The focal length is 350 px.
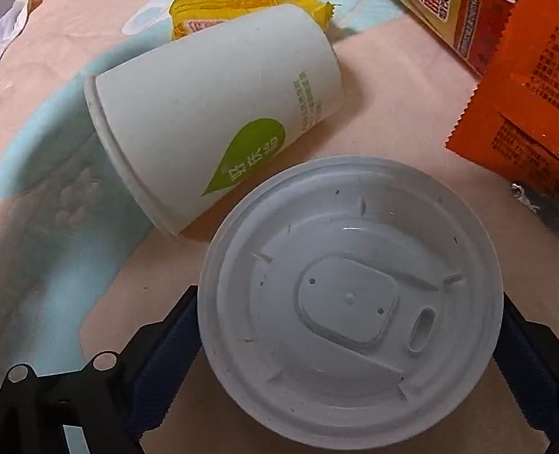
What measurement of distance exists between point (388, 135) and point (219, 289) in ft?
0.312

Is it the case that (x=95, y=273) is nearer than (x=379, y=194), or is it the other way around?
(x=379, y=194)

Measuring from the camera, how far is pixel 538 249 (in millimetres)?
108

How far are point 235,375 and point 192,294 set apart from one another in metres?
0.030

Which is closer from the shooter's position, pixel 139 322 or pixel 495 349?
pixel 495 349

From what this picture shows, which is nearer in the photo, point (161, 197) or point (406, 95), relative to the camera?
point (161, 197)

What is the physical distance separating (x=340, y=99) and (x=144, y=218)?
0.101 metres

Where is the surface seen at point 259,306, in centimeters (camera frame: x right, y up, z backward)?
(-0.7, -2.5, -11.1)

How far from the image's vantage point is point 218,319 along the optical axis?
0.344 feet

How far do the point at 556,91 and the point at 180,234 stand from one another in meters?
0.156

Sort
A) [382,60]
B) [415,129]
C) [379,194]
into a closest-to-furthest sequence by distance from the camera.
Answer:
1. [379,194]
2. [415,129]
3. [382,60]

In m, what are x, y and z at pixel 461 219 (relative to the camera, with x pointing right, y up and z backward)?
(0.057, 0.002, -0.100)

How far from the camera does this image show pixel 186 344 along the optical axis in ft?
0.331

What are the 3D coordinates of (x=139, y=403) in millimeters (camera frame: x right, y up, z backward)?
(-35, -42, -72)

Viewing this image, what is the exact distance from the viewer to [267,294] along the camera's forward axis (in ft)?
0.369

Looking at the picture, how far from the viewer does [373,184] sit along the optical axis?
0.372 feet

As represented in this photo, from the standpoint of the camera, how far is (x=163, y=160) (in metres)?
0.104

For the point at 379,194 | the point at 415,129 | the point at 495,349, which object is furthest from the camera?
the point at 415,129

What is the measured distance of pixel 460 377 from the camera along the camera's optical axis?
0.271 ft

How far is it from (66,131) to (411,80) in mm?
214

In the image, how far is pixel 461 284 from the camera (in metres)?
0.096

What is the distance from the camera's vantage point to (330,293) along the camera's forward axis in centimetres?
11.0

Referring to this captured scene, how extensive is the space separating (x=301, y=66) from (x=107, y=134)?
6.8 cm
